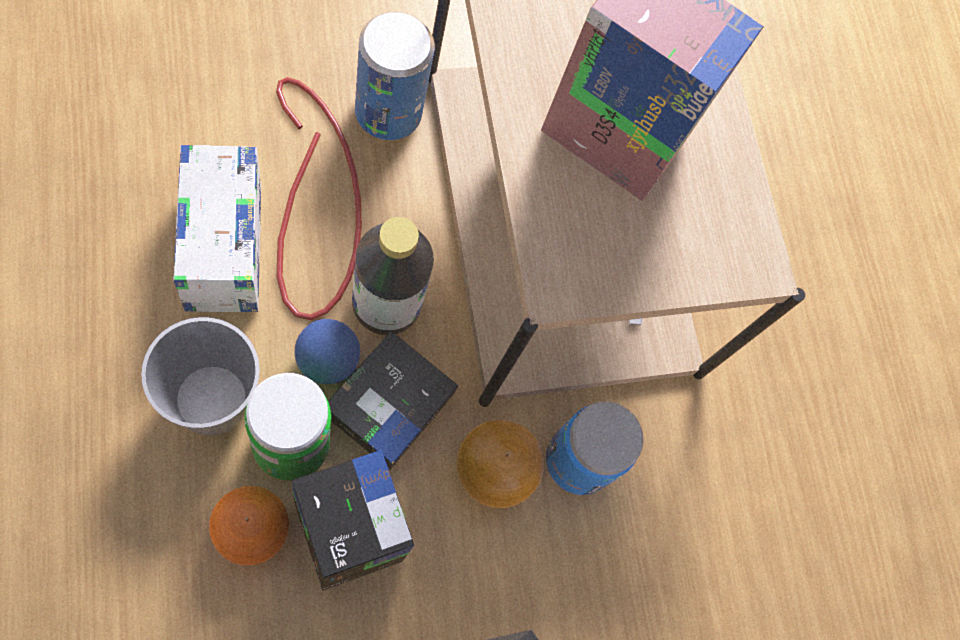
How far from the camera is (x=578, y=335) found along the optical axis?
3.121 feet

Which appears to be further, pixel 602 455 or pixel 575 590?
pixel 575 590

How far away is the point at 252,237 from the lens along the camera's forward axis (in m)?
0.869

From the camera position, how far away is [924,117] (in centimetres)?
110.8

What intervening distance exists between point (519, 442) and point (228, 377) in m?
0.261

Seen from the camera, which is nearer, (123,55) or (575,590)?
(575,590)

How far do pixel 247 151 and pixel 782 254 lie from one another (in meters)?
0.454

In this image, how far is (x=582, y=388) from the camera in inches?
37.45

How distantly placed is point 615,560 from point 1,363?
0.555m

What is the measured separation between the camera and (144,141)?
3.175ft

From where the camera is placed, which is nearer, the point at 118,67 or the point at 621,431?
the point at 621,431

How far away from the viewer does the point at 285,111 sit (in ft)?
3.263

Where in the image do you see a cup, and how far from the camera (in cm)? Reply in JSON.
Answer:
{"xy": [201, 375], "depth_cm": 90.1}

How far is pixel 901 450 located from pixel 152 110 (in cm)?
77.8

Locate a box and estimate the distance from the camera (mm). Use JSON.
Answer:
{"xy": [645, 82], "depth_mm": 663}

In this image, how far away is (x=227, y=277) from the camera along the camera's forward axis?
2.805 feet

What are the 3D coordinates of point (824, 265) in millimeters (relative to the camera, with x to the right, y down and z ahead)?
(343, -54, 1031)

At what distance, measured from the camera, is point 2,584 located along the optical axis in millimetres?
827

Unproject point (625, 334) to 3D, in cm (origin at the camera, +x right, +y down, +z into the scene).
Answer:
(13.5, 1.3, 95.8)
